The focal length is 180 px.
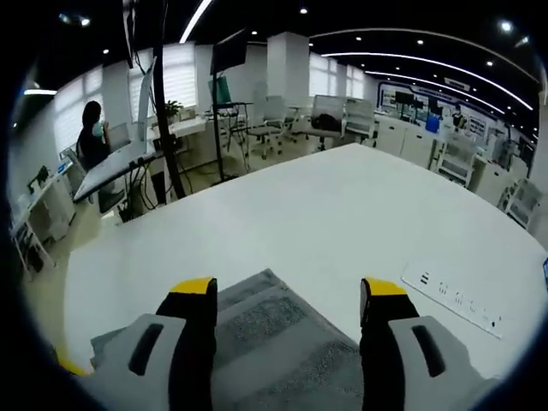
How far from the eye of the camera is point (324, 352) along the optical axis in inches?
5.67

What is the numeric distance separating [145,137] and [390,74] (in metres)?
7.431

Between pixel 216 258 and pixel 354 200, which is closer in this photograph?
pixel 216 258

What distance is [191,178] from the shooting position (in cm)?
230.3

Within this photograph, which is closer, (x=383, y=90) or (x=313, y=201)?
(x=313, y=201)

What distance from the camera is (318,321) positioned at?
0.591 feet

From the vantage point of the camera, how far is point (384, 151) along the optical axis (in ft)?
7.337

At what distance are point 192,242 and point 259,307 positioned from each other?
170 mm

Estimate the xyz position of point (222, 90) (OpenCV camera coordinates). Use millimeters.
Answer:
(-522, -942, 1284)

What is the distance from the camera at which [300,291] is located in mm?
219

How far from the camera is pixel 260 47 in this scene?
11.834ft

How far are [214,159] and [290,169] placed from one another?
2.510 m

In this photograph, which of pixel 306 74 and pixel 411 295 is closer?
pixel 411 295

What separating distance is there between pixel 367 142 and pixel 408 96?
3.528 m

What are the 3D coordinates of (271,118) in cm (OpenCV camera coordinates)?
(-20.5, -148.5, 306.4)

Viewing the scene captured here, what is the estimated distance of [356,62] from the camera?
4953 millimetres

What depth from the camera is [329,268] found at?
24.9cm
